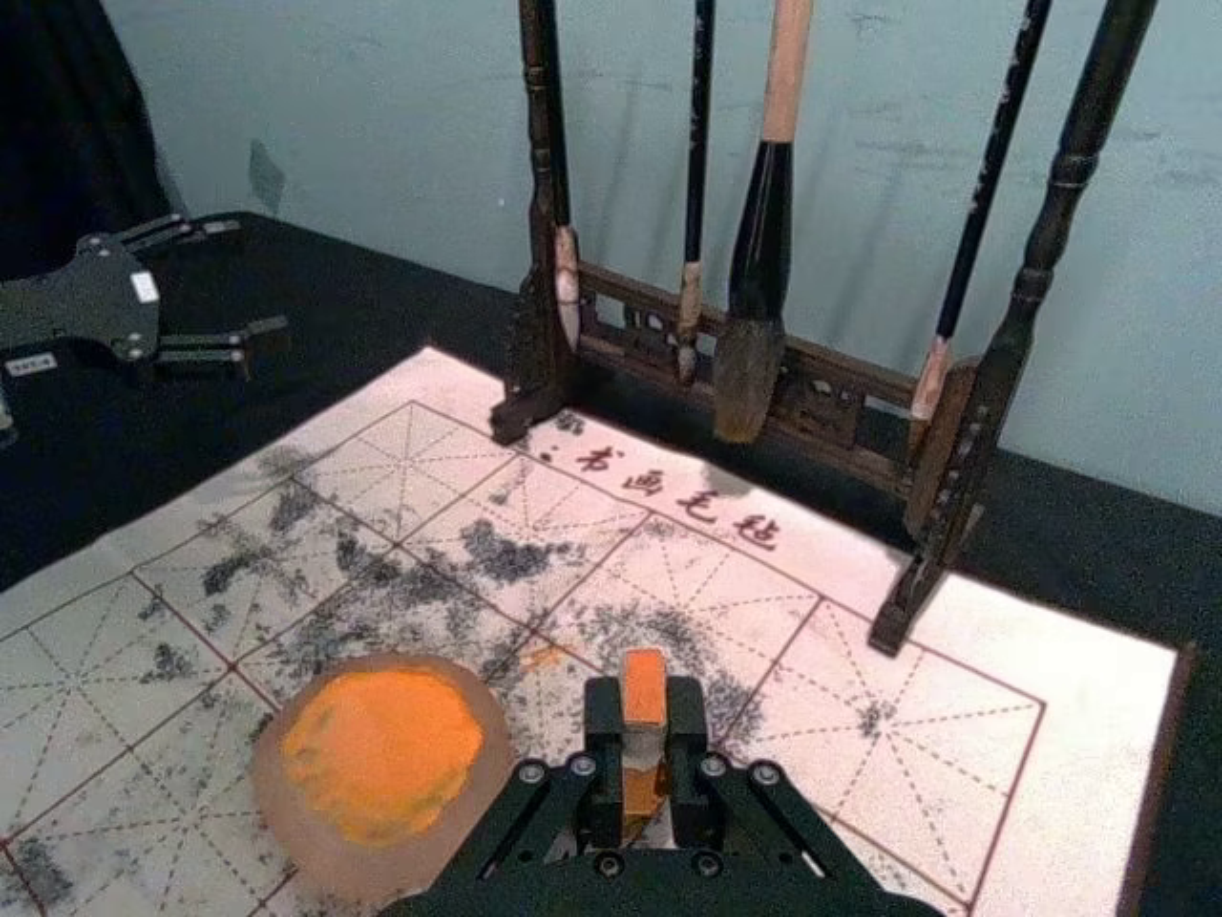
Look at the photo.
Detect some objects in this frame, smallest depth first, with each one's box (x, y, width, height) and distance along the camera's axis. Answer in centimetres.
round orange ink pad: [254, 653, 258, 253], 28.4 cm
white calligraphy mat: [0, 350, 1176, 567], 29.2 cm
calligraphy brush: [712, 0, 101, 443], 32.9 cm
dark wooden brush stand: [491, 0, 664, 655], 35.7 cm
calligraphy brush: [538, 2, 42, 350], 39.6 cm

